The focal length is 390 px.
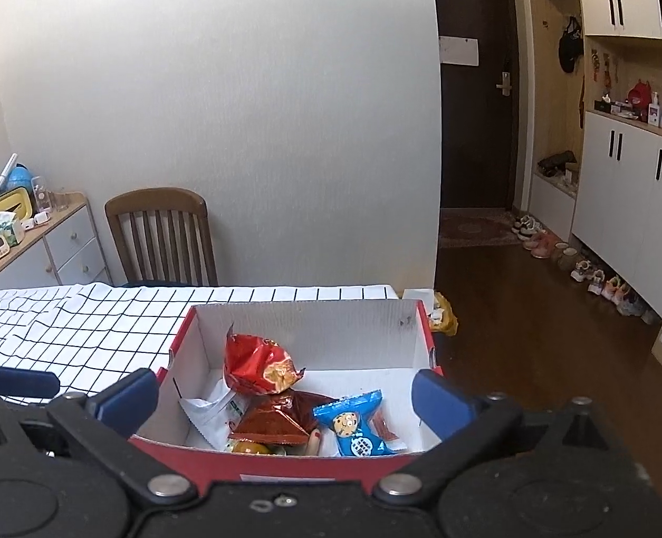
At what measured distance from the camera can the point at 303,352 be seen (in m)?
0.479

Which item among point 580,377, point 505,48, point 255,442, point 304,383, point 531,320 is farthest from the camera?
point 505,48

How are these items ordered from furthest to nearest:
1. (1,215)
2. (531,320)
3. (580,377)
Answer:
1. (531,320)
2. (580,377)
3. (1,215)

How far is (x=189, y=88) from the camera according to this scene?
1.096 meters

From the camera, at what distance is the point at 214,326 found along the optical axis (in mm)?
461

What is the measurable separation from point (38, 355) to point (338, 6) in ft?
3.869

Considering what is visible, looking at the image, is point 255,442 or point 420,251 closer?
point 255,442

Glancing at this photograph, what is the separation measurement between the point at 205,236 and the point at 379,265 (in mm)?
613

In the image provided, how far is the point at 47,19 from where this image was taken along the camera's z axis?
2.969 feet

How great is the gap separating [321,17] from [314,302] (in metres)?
0.975

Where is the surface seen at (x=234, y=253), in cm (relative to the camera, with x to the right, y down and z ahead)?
(-34.0, -5.5, 137.0)

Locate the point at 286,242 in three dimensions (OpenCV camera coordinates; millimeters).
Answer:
(-153, -91, 1358)

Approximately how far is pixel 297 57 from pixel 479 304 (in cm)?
143.0

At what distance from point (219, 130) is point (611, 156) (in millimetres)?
1935

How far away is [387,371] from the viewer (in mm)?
483

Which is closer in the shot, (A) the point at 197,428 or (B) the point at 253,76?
(A) the point at 197,428

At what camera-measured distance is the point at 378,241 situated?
1366 millimetres

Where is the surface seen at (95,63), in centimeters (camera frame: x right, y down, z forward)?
(-76.9, -71.2, 101.8)

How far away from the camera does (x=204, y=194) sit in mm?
1266

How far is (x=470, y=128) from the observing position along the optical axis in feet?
8.627

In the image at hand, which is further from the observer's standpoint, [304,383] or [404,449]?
[304,383]

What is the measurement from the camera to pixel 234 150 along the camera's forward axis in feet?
3.936

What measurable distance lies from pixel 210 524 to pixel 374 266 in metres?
1.377
